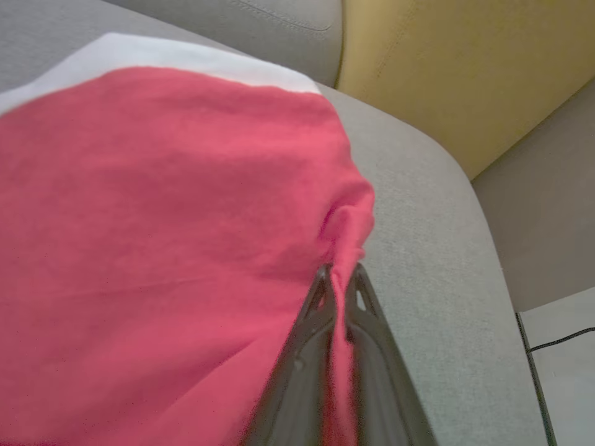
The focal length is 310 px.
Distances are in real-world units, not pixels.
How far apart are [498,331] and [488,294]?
0.033 metres

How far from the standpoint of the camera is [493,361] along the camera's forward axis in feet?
0.660

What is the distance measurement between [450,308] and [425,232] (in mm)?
67

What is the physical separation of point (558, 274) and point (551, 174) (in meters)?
0.192

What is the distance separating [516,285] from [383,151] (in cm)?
44.4

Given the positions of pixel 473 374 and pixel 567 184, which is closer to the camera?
pixel 473 374

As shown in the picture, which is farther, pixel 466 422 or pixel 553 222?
pixel 553 222

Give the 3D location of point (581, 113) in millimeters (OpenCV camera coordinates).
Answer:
(413, -164, 400)

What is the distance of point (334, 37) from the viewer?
1.631 feet

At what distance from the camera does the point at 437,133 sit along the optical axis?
0.475m

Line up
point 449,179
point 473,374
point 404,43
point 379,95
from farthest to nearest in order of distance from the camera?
1. point 379,95
2. point 404,43
3. point 449,179
4. point 473,374

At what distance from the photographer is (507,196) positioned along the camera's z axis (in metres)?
0.492

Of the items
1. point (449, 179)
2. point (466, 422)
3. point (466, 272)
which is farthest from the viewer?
point (449, 179)

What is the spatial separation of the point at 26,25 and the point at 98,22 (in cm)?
4.8

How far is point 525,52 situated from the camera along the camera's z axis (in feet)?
1.187

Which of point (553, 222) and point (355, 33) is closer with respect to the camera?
point (553, 222)

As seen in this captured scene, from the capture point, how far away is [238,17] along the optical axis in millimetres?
436

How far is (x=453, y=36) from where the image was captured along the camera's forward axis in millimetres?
366

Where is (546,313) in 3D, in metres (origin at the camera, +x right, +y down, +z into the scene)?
(0.555, 0.199, 0.598)

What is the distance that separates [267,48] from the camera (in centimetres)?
46.1

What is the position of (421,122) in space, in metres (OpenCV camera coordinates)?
(0.192, -0.155, 0.465)

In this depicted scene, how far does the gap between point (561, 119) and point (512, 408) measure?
45.4 cm

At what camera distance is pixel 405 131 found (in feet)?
1.153
